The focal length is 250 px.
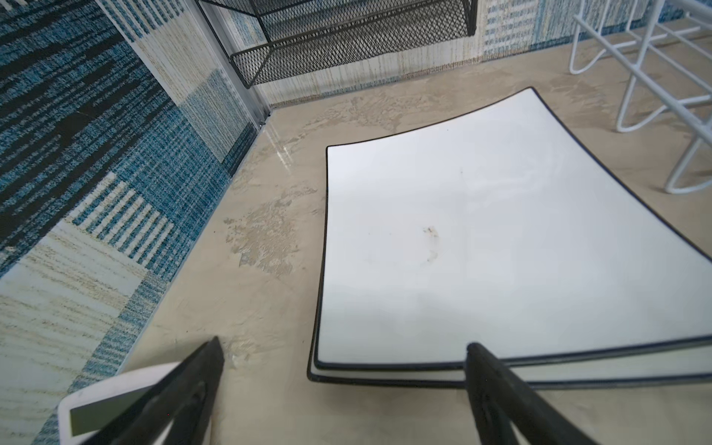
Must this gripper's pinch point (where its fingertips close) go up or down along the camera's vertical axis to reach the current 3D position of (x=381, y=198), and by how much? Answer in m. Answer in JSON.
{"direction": "up", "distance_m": 0.065}

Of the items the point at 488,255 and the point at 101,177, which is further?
the point at 101,177

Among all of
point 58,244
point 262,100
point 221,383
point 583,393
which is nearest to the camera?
point 583,393

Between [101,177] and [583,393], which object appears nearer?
[583,393]

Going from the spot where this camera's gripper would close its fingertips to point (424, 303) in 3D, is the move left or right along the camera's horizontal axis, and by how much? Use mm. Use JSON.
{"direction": "right", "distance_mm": 55}

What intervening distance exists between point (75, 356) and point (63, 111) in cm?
25.2

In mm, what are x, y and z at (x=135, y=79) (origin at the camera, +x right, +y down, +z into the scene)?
(-282, -173, 339)

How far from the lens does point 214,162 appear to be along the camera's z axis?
18.13 inches

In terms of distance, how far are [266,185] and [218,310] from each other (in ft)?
0.56

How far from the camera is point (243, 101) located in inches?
20.85

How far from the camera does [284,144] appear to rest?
41.6cm

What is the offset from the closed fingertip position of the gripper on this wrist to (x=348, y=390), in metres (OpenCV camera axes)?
(0.005, 0.067, 0.085)

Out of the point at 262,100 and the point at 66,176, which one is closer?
the point at 66,176

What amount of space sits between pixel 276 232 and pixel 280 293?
7.7 cm

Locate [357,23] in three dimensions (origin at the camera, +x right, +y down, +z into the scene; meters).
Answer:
(0.025, -0.285, 0.397)

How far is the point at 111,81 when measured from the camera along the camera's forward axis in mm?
314

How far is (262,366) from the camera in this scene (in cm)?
20.8

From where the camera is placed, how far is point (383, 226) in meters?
0.21

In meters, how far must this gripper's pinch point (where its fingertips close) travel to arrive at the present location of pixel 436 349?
0.08

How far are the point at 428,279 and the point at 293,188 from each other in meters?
0.22

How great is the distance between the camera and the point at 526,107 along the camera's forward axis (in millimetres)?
232

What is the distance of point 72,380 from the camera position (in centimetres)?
27.1

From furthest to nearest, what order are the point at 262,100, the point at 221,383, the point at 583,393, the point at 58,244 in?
the point at 262,100 → the point at 58,244 → the point at 221,383 → the point at 583,393

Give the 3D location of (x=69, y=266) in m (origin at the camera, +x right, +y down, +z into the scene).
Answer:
(-0.298, 0.053, 0.272)

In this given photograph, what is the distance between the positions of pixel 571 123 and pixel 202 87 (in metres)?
0.53

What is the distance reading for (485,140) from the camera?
23.5cm

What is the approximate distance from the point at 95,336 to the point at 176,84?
0.34m
